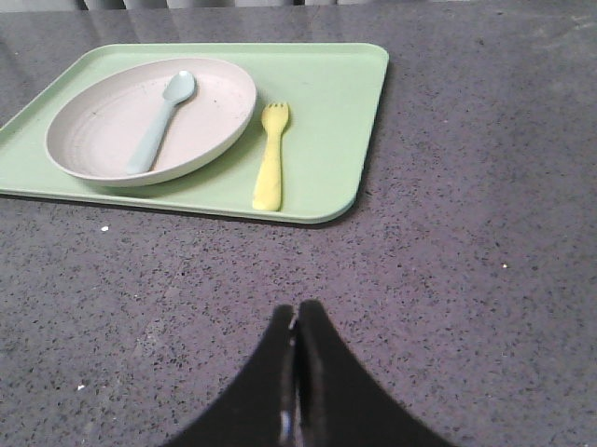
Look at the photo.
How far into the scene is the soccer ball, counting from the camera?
not found

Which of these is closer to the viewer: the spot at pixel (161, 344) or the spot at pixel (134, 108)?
the spot at pixel (161, 344)

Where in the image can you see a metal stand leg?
no metal stand leg in view

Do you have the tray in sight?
yes

